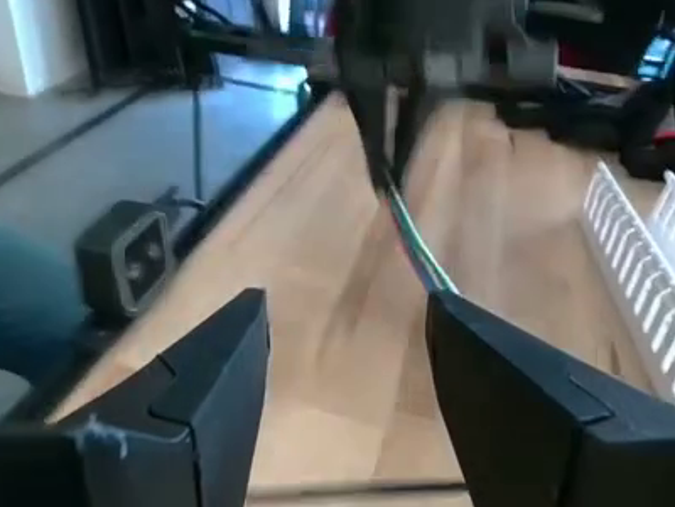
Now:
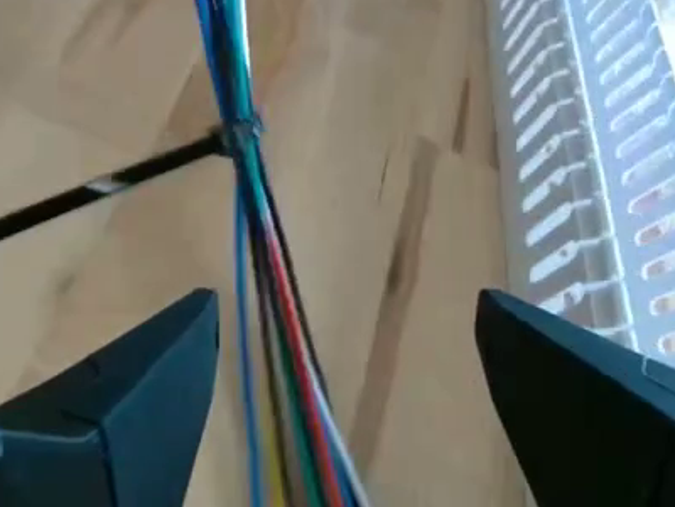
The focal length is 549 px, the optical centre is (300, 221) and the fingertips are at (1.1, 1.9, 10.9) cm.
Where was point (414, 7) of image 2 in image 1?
[552, 291]
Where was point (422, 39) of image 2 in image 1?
[564, 315]
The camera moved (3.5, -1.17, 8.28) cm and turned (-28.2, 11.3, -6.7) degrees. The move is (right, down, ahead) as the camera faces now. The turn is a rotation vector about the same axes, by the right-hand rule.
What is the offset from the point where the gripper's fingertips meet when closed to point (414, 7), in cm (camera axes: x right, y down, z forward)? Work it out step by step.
Same point in image 1: (552, 291)
Lens distortion: small
Without the rotation = (552, 291) rotated by (28.2, -11.3, 6.7) degrees = (444, 39)
Parallax in y = 39 - 7 = 32 px
Pixels from centre = 39 - 221 = -182 px
Depth = (focal length * move down - pixels from centre * move ahead) / parallax = (549 * (-1.17) - (-182) * 8.28) / 32 = (-642.33 - (-1506.96)) / 32 = 864.63 / 32 = 27.0 cm
Right of the camera = (x - centre x) * depth / focal length = (414 - 300) * 27.0 / 549 = 5.6 cm
Down from the camera = (y - centre y) * depth / focal length = (7 - 221) * 27.0 / 549 = -10.5 cm
Offset = (right, down, depth) - fingertips = (5.6, -10.5, 27.0) - (1.1, 1.9, 10.9) = (4.5, -12.4, 16.1) cm
Is that point where the fingertips would close? no
